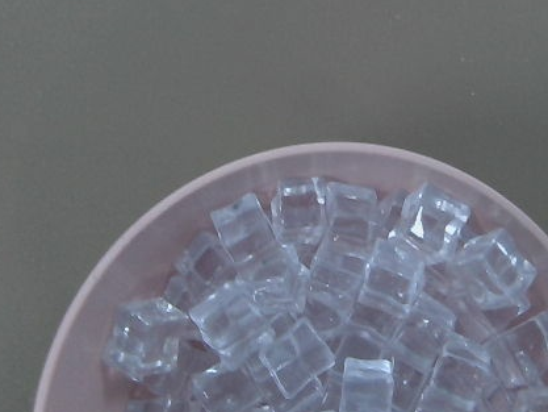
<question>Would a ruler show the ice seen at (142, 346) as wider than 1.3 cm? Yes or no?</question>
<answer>yes</answer>
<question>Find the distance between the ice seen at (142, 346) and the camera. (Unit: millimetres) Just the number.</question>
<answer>232</answer>
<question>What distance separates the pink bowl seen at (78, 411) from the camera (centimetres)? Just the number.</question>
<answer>21.7</answer>
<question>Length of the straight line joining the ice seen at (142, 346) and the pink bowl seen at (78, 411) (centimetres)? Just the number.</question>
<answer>2.9</answer>
